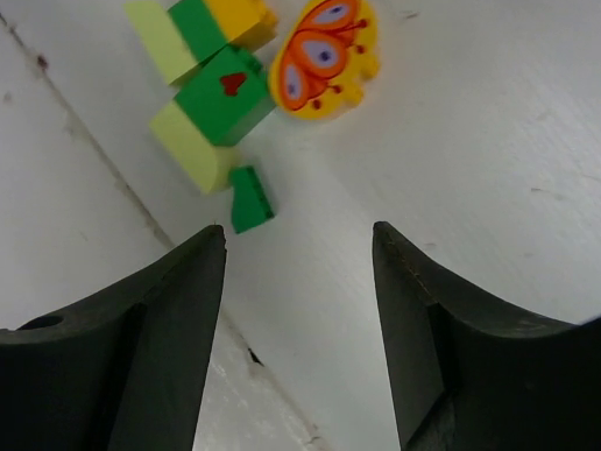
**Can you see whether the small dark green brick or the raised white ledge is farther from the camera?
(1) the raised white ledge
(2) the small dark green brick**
(1) the raised white ledge

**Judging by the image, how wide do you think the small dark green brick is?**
19 millimeters

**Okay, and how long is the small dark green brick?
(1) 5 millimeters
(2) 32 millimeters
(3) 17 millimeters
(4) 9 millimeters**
(2) 32 millimeters

